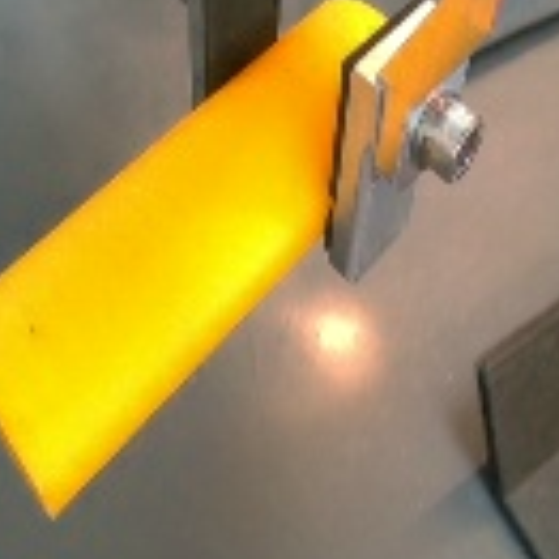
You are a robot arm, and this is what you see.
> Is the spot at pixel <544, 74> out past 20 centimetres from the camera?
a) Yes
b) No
a
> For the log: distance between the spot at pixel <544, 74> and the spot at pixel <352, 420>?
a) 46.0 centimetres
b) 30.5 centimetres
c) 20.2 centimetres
c
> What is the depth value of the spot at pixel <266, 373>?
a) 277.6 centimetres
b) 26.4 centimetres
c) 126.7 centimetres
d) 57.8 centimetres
b
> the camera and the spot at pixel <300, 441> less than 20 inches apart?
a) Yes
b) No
a
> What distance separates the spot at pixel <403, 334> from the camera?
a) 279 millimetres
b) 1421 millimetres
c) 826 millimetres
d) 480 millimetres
a
